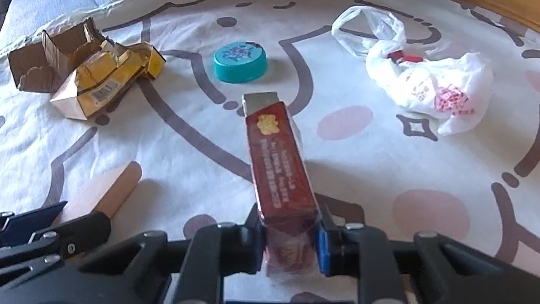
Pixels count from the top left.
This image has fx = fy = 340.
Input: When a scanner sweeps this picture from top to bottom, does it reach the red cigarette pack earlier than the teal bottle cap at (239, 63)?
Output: No.
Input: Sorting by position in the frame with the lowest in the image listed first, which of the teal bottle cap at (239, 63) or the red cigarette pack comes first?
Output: The red cigarette pack.
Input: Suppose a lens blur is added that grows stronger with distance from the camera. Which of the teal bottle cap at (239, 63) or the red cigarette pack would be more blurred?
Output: The teal bottle cap.
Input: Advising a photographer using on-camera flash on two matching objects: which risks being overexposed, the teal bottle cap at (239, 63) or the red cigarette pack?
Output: The red cigarette pack.
